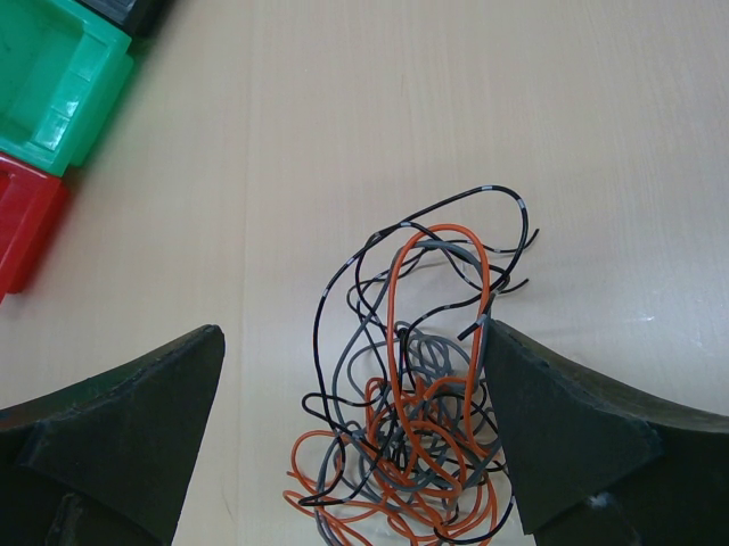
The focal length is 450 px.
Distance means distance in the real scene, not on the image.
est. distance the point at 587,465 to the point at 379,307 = 16.3 centimeters
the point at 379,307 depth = 23.8 centimeters
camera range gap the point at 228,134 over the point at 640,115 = 10.7 centimeters
